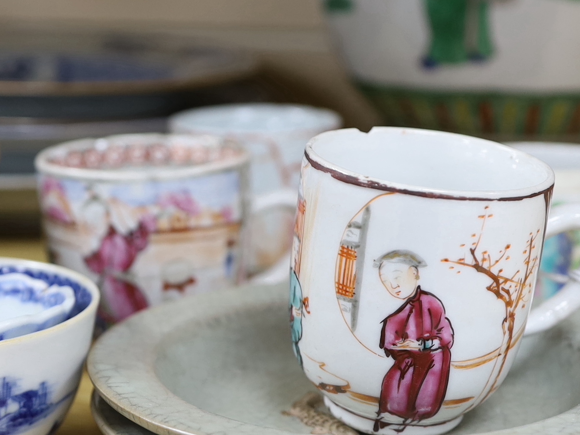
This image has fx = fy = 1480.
If you measured from the camera, would the surface at 199,217 or the surface at 383,268 be closer? Answer in a sentence. Looking at the surface at 199,217 and the surface at 383,268, what sits nearer the lens is the surface at 383,268.
Estimate the real-world distance between the surface at 383,268 and the famille rose teacup at pixel 425,271. Report lengths in millimetres. Answer in a sentence. The Euclidean distance from the surface at 383,268 to the famille rose teacup at pixel 425,271 measures 10 millimetres.
I want to know how far the famille rose teacup at pixel 425,271 is from the camera. Report lengths in millimetres. Answer in a sentence. The famille rose teacup at pixel 425,271 sits 371 millimetres from the camera.
How far does the surface at 407,285 lie from the point of view of this shot (millimetres)? Answer in a sentence. The picture puts the surface at 407,285 at a depth of 373 millimetres.
For this image, determine the depth of the surface at 368,269. Report lengths in millimetres. Answer in a sentence. The z-distance from the camera to the surface at 368,269 is 375 millimetres.
If I drew a straight line from the surface at 199,217 to the surface at 368,269, how long would it be (millimetres)? Answer in a sentence. From the surface at 199,217 to the surface at 368,269 it is 104 millimetres.
